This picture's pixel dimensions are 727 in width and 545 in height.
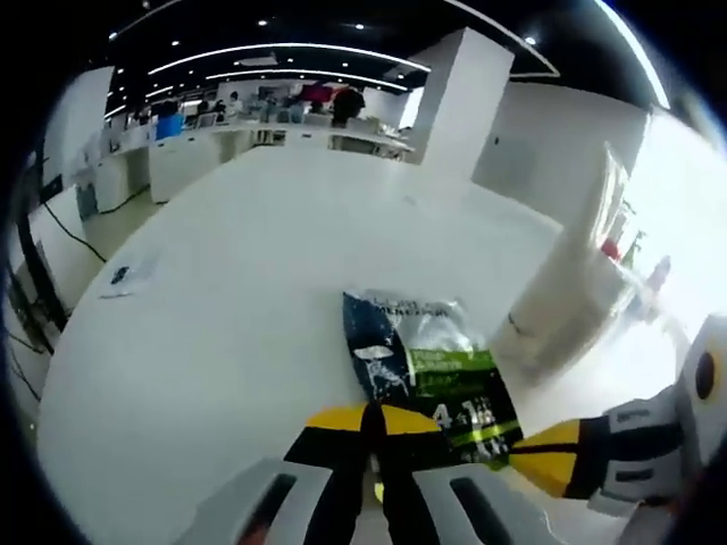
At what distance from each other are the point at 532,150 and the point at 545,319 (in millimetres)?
3069

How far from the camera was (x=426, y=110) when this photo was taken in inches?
80.66

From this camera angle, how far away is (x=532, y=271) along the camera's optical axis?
0.350 meters

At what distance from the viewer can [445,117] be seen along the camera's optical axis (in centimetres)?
190.1

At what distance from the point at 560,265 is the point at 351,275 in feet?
0.579

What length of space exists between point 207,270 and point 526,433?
0.298 m

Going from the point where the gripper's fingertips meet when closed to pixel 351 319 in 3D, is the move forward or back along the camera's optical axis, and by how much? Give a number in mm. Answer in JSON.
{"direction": "forward", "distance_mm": 39}

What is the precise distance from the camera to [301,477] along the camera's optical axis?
2.02 inches

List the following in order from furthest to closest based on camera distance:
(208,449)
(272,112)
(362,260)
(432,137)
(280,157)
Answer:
1. (272,112)
2. (432,137)
3. (280,157)
4. (362,260)
5. (208,449)

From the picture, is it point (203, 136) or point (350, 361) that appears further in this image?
point (203, 136)

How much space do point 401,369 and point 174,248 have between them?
0.261 m

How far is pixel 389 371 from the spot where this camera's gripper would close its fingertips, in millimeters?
20

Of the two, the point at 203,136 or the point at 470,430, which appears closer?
the point at 470,430

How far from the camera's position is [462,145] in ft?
6.984

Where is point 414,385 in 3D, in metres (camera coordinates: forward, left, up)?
(0.135, -0.024, -0.054)

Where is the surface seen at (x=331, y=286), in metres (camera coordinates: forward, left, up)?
(0.206, 0.037, 0.007)

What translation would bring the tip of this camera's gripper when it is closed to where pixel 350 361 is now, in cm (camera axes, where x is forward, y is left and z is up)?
(2.9, 1.3, 0.6)

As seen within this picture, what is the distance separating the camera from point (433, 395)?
0.132m

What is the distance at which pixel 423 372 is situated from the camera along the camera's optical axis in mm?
143

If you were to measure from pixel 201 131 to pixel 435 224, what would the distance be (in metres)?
2.709

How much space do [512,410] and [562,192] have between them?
106.07 inches

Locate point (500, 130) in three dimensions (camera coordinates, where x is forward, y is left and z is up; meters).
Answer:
(2.374, -1.716, 2.240)

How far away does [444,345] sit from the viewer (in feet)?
0.527

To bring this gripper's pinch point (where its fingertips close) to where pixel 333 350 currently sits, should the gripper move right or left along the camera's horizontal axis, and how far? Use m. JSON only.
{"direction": "left", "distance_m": 0.025}

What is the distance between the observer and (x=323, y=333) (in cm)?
16.6

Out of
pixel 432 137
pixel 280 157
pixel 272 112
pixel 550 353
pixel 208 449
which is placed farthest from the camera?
pixel 272 112

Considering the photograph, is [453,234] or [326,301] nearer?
[326,301]
